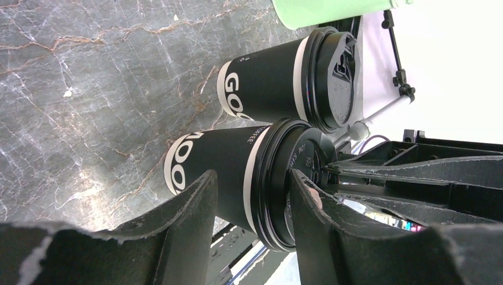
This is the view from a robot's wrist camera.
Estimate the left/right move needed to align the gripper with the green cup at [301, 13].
Roughly 6.3 cm right for the green cup at [301, 13].

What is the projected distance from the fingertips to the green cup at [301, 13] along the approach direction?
Close to 26.1 cm.

